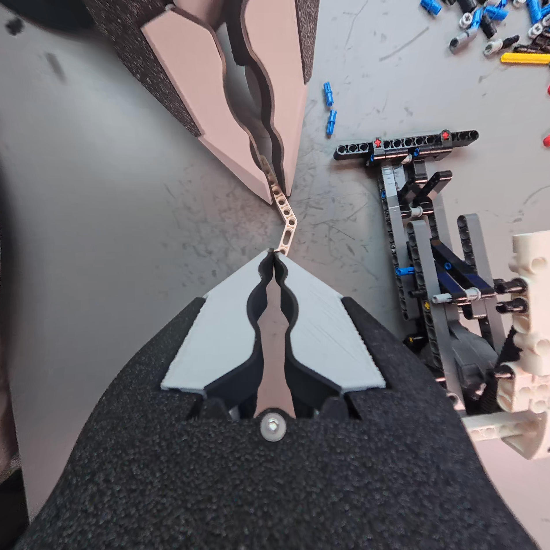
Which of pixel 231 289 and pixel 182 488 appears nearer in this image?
pixel 182 488

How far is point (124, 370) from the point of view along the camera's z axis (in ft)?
0.22

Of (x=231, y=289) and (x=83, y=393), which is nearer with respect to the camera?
(x=231, y=289)

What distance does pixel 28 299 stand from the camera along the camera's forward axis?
0.549 ft

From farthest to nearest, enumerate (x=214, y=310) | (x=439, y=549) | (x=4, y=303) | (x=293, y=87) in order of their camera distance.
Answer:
(x=4, y=303)
(x=293, y=87)
(x=214, y=310)
(x=439, y=549)

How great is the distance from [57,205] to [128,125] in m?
0.08

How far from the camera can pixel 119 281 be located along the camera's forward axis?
171 mm

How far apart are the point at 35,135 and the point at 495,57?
0.34 metres

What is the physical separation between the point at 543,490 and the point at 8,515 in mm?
417

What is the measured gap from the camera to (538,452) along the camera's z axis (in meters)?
0.11

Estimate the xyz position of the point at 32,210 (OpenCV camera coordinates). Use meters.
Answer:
(-0.172, -0.045, 0.166)

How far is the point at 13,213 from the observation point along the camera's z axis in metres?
0.17

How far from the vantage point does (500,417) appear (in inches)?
4.88

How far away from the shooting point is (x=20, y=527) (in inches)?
6.79

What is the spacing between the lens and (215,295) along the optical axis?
97mm

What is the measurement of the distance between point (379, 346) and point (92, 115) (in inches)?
9.07

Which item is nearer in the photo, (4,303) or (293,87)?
(293,87)

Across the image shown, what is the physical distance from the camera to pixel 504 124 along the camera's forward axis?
0.18 meters

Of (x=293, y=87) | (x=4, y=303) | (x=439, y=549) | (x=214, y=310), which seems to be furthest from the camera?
(x=4, y=303)

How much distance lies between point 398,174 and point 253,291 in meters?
0.15

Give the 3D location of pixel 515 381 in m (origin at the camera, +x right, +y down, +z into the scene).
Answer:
(0.103, 0.046, 0.100)

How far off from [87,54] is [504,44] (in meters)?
0.30

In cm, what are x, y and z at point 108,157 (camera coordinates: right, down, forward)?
(-11.9, -8.3, 16.7)
